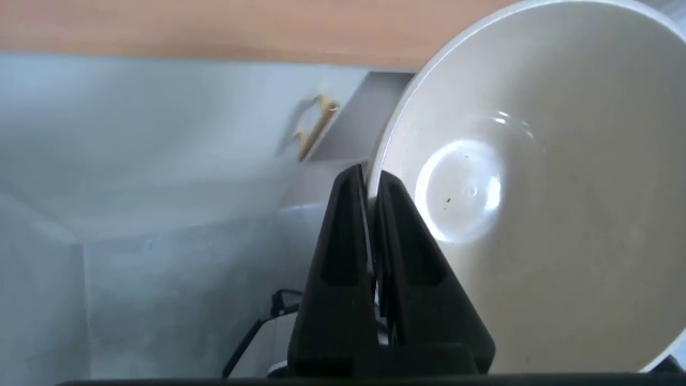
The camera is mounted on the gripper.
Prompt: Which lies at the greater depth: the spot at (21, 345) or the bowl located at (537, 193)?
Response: the spot at (21, 345)

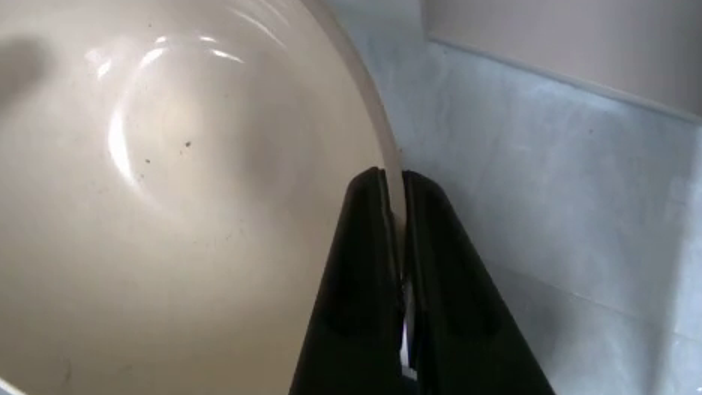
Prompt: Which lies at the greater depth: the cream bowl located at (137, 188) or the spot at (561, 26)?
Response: the spot at (561, 26)

